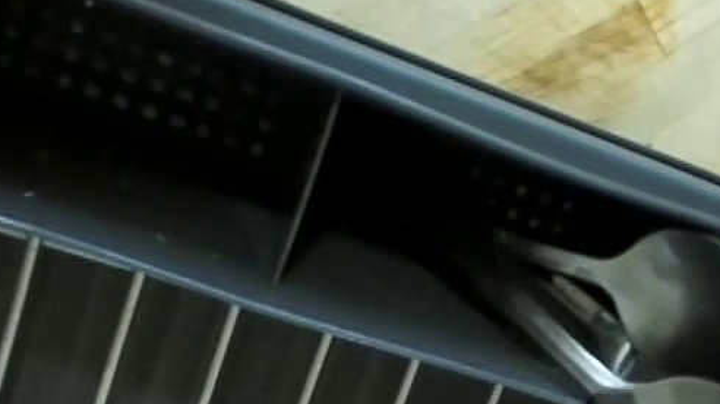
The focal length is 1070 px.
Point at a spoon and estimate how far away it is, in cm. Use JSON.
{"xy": [703, 309], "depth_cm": 24.5}
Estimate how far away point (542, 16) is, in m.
0.38
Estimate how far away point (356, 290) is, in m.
0.26
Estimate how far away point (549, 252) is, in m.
0.27
